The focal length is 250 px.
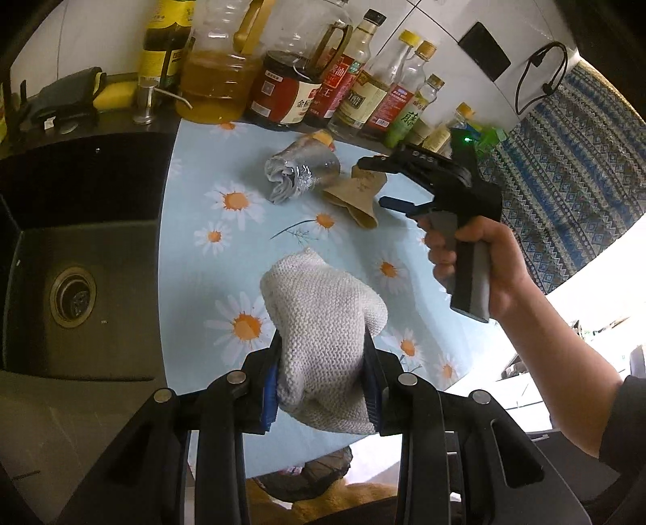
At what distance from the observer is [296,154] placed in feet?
0.81

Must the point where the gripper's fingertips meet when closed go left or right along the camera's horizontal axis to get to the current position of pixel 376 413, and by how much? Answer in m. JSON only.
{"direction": "right", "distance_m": 0.018}

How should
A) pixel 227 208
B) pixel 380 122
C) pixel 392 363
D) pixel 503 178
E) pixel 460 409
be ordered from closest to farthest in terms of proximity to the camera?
1. pixel 460 409
2. pixel 392 363
3. pixel 227 208
4. pixel 380 122
5. pixel 503 178

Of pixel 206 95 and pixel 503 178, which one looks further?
pixel 503 178

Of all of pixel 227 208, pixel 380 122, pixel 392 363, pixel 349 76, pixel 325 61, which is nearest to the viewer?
pixel 392 363

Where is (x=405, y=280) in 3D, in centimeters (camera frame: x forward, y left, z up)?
(31.0, -10.4, -1.3)

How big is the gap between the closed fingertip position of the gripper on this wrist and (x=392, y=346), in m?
0.15

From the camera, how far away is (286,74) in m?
0.26

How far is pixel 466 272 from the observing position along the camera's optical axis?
21.4 centimetres

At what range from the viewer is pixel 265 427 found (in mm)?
65

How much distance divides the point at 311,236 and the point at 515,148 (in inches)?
31.38

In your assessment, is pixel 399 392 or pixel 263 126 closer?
pixel 399 392

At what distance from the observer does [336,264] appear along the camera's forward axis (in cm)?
27.0

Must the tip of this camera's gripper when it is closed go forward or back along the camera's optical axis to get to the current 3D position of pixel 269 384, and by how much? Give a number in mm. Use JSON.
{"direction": "back", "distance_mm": 50}

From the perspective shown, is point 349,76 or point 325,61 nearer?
point 325,61

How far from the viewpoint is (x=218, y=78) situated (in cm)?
23.6

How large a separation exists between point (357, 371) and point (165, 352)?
144 mm

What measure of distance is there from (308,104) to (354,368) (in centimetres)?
38.0

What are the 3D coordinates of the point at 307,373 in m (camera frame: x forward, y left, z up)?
(0.093, 0.007, -0.041)

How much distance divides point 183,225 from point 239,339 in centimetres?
11.9

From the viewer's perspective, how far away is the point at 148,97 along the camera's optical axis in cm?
20.8

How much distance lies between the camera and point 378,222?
0.34m

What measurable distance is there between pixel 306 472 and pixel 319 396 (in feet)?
1.95

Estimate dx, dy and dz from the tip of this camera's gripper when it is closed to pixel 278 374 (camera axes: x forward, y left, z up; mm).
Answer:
(-40, 18, -6)

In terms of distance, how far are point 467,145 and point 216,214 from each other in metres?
0.28

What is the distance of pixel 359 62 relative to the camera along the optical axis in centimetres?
29.3

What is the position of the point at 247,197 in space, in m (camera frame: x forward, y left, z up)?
(0.257, 0.085, 0.080)
